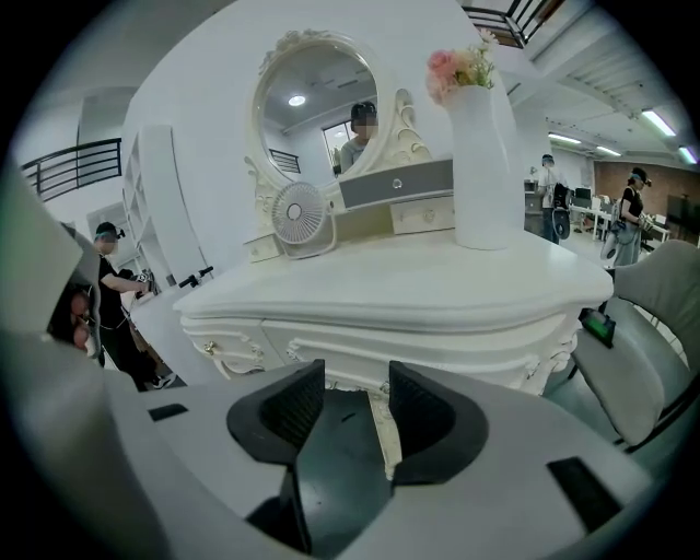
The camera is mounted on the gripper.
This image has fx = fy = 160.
**Question:** How far is point column 321, row 278 located from point column 349, row 294?
A. 3.1cm B. 6.3cm C. 4.4cm D. 8.9cm
**Answer:** D. 8.9cm

**Question:** Give me the range from the camera to point column 349, row 294.
A. 10.3cm B. 63.5cm C. 18.9cm D. 34.6cm
**Answer:** C. 18.9cm

**Question:** In this image, which is closer: point column 259, row 354 or point column 368, row 368?
A. point column 259, row 354 B. point column 368, row 368
**Answer:** B. point column 368, row 368

